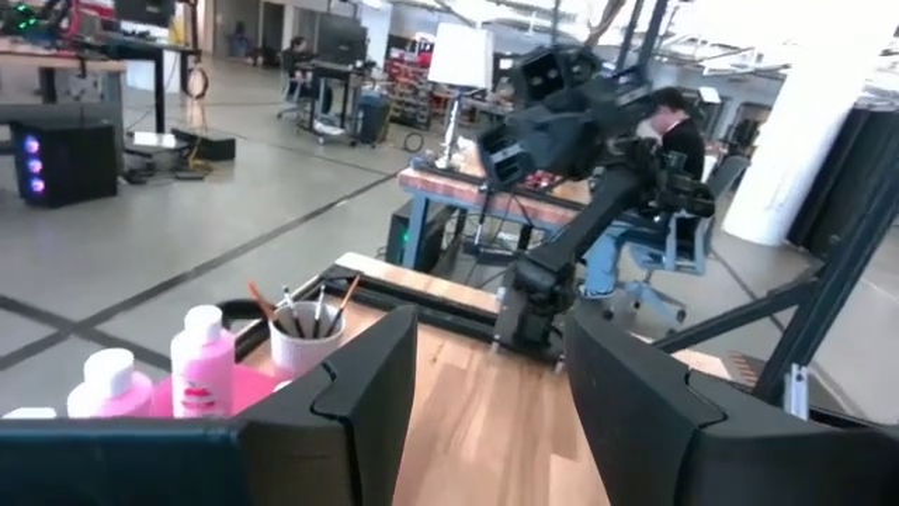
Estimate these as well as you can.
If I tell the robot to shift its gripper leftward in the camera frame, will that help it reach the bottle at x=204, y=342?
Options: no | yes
yes
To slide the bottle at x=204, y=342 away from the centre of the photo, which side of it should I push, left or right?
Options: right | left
right
